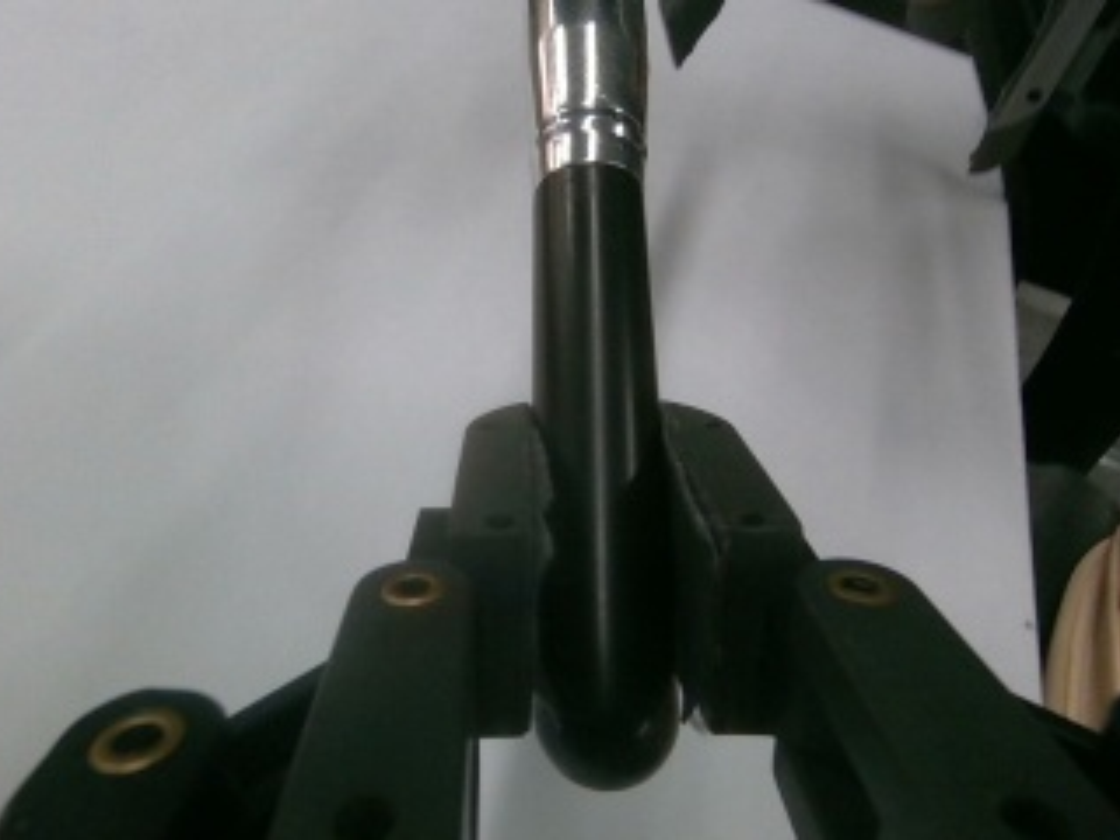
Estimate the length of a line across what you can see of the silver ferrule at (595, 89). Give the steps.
Actual size ≈ 1.7 cm
Edges: (537, 89), (645, 89)
Size in pixels = 645 - 537 = 108 px
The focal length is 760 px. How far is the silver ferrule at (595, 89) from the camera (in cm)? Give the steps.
Depth = focal length * actual size / size in pixels = 760 * 1.7 / 108 = 12.0 cm
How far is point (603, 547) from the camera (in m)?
0.09
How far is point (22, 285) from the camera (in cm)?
22.0
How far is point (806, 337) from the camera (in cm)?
27.7
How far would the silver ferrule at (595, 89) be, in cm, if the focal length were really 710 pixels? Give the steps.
Depth = focal length * actual size / size in pixels = 710 * 1.7 / 108 = 11.2 cm
